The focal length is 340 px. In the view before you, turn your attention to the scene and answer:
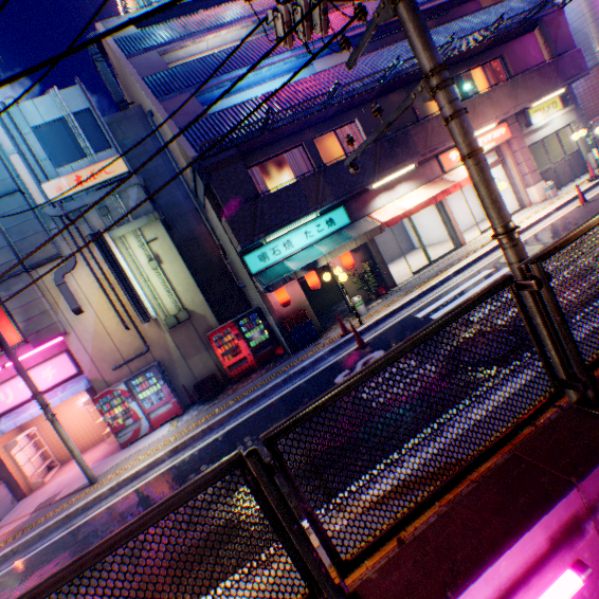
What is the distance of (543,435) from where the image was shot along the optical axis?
2.75 meters

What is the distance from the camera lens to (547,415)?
4.23 metres

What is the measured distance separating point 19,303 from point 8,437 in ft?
18.6

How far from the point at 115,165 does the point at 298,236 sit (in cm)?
725

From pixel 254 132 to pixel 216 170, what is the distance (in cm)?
188

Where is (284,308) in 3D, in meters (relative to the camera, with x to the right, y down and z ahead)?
(-0.60, 0.34, 13.28)

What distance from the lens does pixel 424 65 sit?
3397 millimetres

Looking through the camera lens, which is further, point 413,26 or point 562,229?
point 562,229

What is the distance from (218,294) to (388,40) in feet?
48.0

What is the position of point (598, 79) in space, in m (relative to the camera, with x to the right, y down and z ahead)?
(15.88, -11.67, 17.74)

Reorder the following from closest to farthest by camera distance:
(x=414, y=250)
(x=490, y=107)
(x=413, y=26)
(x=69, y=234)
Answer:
(x=413, y=26) → (x=69, y=234) → (x=490, y=107) → (x=414, y=250)

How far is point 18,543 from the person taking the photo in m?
8.86

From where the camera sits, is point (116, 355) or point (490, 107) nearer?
point (116, 355)

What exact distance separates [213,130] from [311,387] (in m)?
9.05

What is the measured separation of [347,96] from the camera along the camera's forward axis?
40.0 ft

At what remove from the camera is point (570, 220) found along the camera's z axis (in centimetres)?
1168

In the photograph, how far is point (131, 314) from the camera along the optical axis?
508 inches

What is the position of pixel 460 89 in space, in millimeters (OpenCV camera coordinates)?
(7266, -9457, 15058)

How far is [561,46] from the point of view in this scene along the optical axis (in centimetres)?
1486

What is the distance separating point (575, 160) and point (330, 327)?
14.8 meters

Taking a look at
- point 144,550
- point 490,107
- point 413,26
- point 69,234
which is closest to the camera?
point 413,26

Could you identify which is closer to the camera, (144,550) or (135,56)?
(144,550)

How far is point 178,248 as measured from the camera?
1574cm
